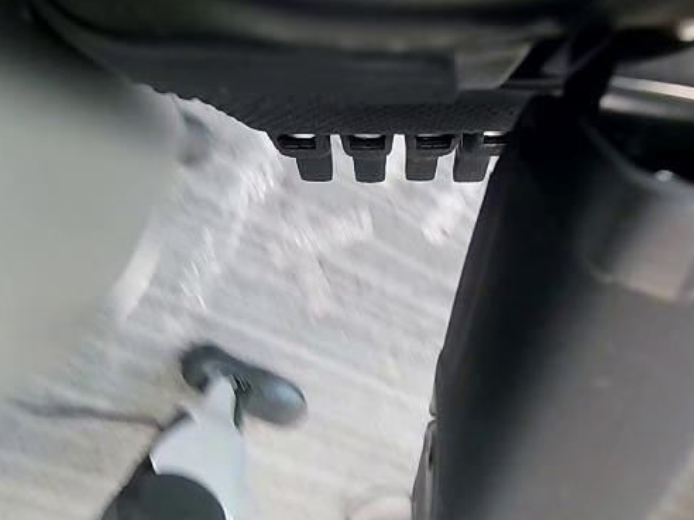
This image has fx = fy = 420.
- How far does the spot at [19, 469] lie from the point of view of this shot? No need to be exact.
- 64 cm.
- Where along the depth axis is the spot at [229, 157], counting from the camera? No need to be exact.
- 60 cm.
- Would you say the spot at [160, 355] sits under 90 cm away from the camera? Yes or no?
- Yes.
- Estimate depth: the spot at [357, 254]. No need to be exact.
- 65 cm.
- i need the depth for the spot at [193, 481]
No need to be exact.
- 38 cm.
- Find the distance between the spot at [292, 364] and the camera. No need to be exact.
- 66 cm.
